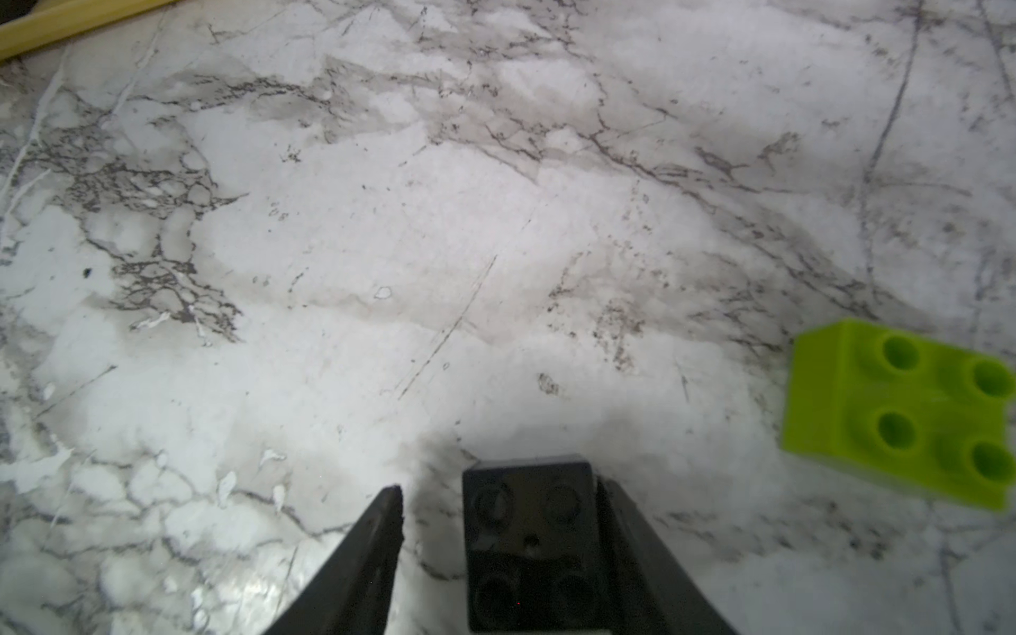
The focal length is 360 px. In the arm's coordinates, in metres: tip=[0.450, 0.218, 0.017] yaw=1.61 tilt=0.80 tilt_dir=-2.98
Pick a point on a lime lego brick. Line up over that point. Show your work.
Lime lego brick: at (897, 402)
Going straight down, the gripper lands at: (498, 510)
Gap right in the image ≈ 0.089 m
Gap up in the image ≈ 0.024 m
Image right, in the arm's axes = (cos(yaw), sin(yaw)) = (cos(1.61), sin(1.61)) = (-0.039, 0.999)
Image up, in the arm's axes = (-sin(yaw), cos(yaw)) = (-0.999, -0.039)
Move = gap right * image right + gap up * image up = 0.089 * (-0.039, 0.999) + 0.024 * (-0.999, -0.039) = (-0.027, 0.088) m
Target = tip + move = (0.450, 0.218) + (-0.027, 0.088) = (0.423, 0.306) m
Length of the move = sqrt((-0.027)^2 + 0.088^2) = 0.092 m
Lined up to begin with (within 0.02 m)? 0.092 >= 0.02, so no
